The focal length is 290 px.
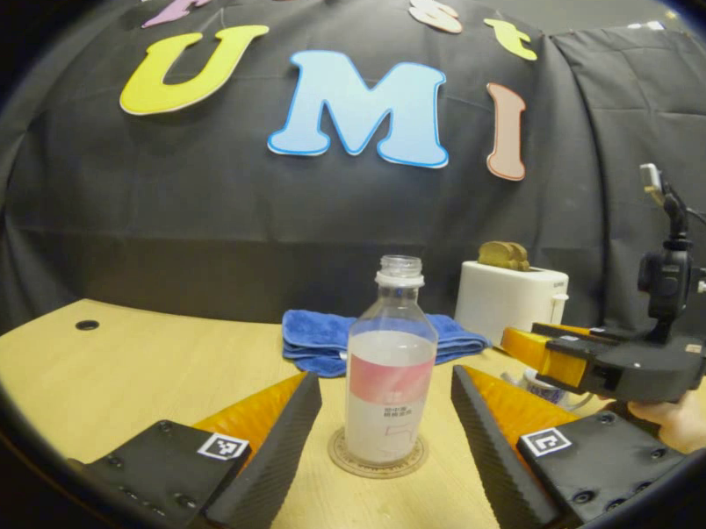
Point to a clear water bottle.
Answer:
[387,352]

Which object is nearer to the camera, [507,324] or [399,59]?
[507,324]

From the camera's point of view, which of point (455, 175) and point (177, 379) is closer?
point (177, 379)

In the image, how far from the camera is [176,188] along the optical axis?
0.464m

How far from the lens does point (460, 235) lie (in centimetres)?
57.9

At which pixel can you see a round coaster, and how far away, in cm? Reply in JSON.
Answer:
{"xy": [377, 460], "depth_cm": 18.6}

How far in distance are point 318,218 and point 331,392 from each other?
347mm

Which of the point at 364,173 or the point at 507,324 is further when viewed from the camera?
the point at 364,173

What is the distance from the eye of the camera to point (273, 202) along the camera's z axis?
50.4cm

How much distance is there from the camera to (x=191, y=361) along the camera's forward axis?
36.2 cm

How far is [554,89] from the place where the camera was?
0.591 m

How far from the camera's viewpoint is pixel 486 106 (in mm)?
554

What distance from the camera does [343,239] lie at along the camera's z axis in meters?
0.537

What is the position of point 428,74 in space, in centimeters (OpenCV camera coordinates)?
(17.4, -52.8, 51.6)

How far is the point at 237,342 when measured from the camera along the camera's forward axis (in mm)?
458

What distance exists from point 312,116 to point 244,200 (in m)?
0.235

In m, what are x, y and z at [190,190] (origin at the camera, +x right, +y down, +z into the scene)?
(-0.324, -0.160, 0.471)

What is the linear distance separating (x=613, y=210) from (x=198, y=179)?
1.134 m

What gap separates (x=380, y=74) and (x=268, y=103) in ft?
0.876

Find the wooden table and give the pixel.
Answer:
[122, 361]
